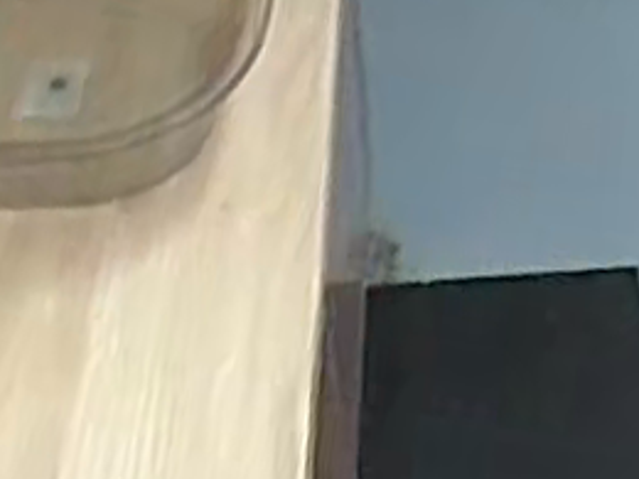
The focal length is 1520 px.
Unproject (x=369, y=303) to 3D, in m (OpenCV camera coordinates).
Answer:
(0.048, 0.059, 1.444)

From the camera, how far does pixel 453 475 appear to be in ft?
4.308

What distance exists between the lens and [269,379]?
0.624 meters

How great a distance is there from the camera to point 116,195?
69.5 cm

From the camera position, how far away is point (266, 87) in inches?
30.63

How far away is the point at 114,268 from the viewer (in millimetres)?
660

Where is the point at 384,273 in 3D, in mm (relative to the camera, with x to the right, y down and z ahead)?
(67, 34, 1548)

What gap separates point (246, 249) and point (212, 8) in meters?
0.127

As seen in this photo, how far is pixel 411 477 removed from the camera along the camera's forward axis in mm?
1295

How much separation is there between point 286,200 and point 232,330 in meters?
0.086

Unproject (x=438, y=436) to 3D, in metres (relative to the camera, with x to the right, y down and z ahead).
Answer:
(0.104, 0.170, 1.332)

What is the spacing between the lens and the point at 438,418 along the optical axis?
1345 mm

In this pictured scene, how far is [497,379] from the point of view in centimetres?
138.7

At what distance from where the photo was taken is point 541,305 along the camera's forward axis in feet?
4.778
